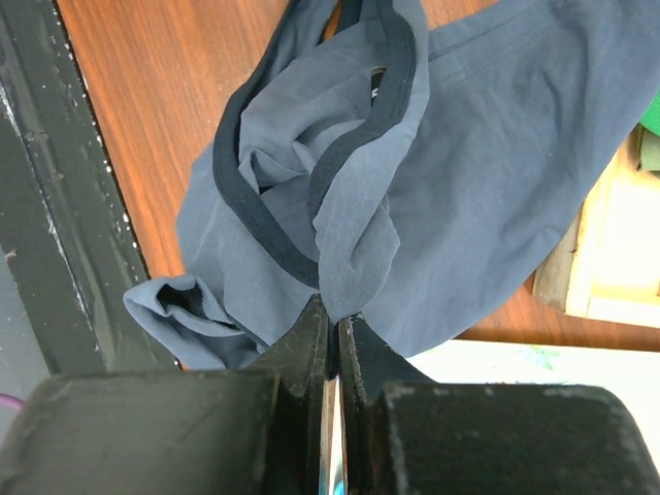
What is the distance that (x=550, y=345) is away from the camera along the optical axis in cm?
33.4

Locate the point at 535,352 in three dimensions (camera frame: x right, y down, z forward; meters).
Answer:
(0.160, 0.080, 0.326)

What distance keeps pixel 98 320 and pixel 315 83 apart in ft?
0.879

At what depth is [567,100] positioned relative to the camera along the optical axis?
0.263 m

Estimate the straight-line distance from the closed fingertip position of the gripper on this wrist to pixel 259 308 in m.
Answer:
0.055

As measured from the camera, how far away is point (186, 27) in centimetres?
31.4

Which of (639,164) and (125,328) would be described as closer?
(639,164)

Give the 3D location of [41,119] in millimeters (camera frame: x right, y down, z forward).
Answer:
(-240, -109, 325)

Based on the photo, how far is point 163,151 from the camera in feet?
1.074

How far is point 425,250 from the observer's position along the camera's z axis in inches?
11.54

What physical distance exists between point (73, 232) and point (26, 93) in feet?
0.380

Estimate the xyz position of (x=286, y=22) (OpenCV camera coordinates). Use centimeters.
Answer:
(-3.9, -17.2, 29.8)

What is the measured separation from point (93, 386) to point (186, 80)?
0.337 metres

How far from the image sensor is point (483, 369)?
33.3 cm

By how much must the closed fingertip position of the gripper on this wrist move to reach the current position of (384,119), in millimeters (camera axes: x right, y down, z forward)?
(22, -77, 28)

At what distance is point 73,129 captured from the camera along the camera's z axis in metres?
0.326

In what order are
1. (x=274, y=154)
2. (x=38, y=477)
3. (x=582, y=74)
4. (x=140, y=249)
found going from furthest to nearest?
(x=140, y=249) → (x=582, y=74) → (x=274, y=154) → (x=38, y=477)

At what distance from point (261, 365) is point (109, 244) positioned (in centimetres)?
31.0

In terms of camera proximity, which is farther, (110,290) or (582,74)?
(110,290)

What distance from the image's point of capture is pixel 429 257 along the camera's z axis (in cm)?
29.4

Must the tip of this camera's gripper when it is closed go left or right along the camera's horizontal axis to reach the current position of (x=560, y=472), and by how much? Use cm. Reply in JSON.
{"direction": "right", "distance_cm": 1.8}

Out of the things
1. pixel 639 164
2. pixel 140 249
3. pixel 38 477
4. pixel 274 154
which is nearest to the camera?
pixel 38 477

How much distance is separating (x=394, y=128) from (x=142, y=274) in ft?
0.865

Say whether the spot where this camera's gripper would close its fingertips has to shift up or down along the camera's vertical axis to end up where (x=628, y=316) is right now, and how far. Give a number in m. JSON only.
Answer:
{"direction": "down", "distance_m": 0.025}

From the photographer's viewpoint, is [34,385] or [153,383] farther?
[34,385]

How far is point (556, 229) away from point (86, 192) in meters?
0.366

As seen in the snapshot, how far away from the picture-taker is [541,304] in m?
0.330
